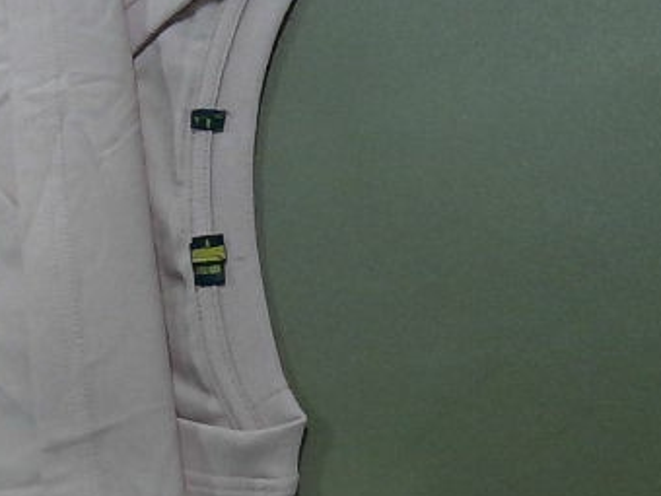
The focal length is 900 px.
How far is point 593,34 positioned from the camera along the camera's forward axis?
295 mm

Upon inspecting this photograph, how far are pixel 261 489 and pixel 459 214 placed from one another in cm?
11.0

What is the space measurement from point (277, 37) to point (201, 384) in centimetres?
12.4

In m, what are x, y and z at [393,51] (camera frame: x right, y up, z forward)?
(0.021, 0.066, 0.308)

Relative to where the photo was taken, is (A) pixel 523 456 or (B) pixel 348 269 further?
(B) pixel 348 269

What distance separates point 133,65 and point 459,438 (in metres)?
0.174

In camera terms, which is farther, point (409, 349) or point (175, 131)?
point (175, 131)

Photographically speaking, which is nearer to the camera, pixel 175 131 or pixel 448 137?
pixel 448 137

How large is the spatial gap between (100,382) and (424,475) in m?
0.116

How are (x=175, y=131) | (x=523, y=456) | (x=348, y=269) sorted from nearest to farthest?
(x=523, y=456)
(x=348, y=269)
(x=175, y=131)

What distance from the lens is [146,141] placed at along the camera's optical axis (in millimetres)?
322

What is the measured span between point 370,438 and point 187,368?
6.8cm

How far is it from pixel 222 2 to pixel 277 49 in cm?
2.7

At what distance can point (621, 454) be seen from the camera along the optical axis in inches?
10.67

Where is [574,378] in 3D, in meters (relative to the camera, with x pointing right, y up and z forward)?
(0.075, -0.040, 0.278)

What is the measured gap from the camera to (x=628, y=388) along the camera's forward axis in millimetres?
274

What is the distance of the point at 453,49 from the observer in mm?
304

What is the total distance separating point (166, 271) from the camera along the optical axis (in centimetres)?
31.2

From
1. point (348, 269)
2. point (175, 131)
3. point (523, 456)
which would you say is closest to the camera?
point (523, 456)

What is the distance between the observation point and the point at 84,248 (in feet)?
1.027

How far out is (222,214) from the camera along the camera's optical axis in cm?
31.1

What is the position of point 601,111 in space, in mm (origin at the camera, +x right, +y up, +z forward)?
(85, 43, 290)

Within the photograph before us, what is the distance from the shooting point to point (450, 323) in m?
0.289
